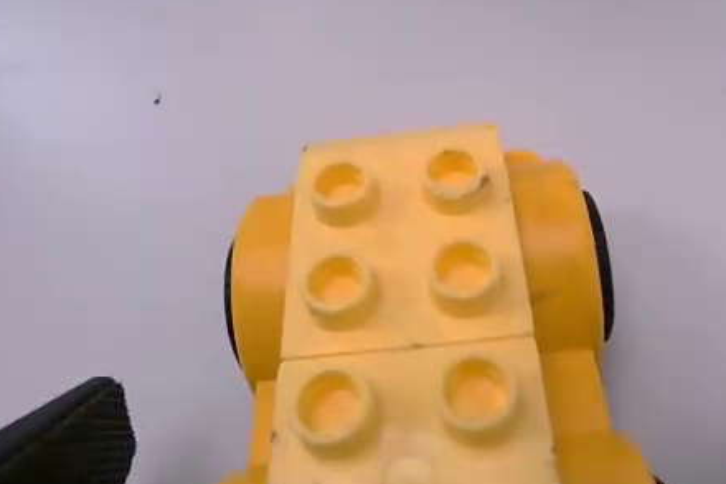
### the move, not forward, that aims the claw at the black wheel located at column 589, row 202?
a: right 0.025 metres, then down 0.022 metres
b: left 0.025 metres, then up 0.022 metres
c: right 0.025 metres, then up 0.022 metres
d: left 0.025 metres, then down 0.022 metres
c

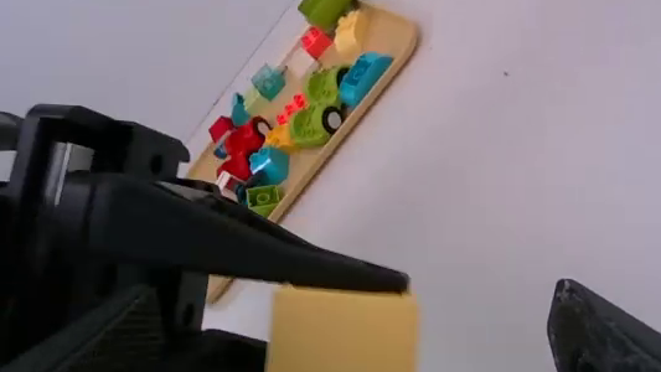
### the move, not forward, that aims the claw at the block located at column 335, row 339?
Left 0.004 metres, then down 0.014 metres

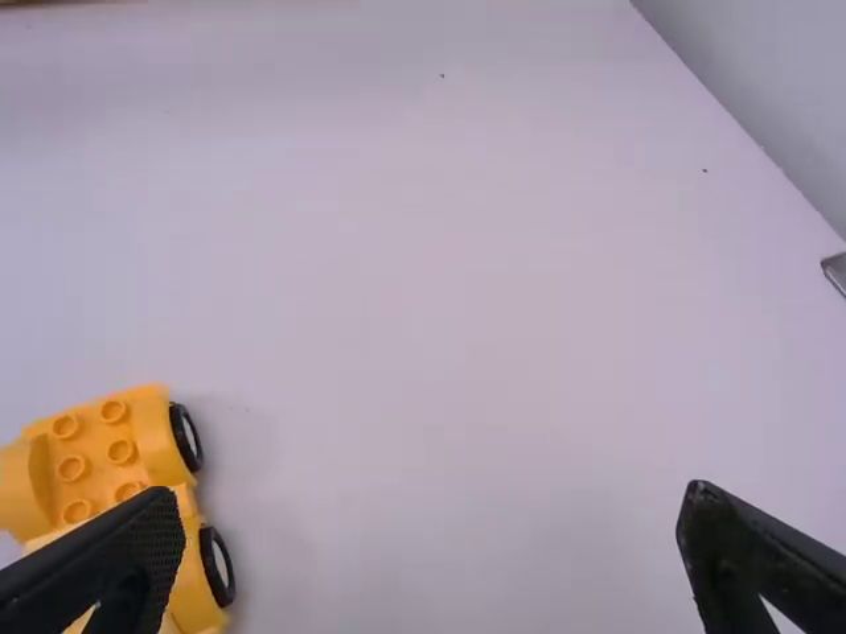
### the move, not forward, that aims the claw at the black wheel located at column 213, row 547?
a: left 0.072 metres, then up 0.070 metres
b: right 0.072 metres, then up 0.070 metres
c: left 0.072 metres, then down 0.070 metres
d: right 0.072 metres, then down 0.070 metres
c

